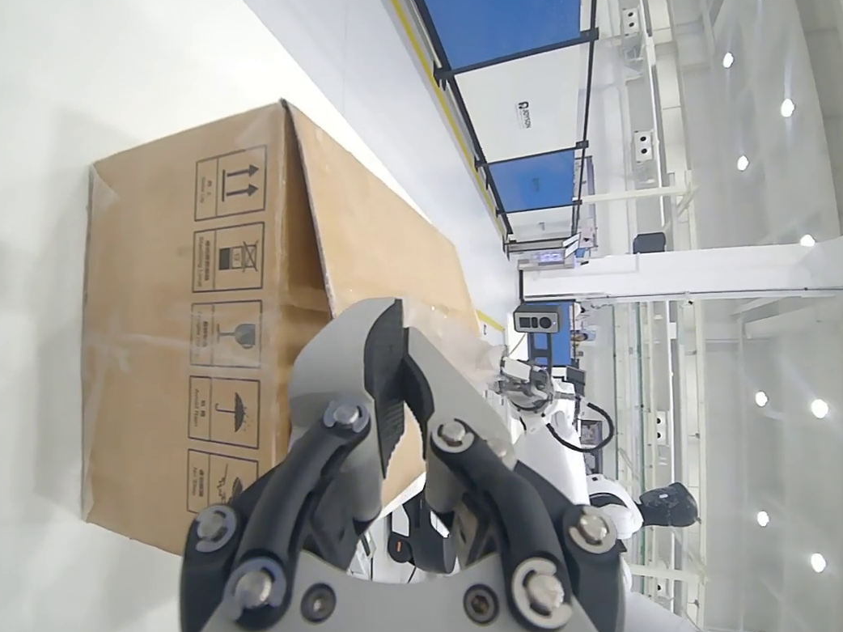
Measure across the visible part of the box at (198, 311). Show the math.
True size ≈ 23.7 cm
Edge pixels: (83, 397), (378, 180)
Size in pixels = √((378 - 83)² + (397 - 180)²) = 366 px
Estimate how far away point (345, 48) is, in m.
1.724
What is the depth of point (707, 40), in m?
4.588
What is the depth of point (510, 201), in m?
4.952
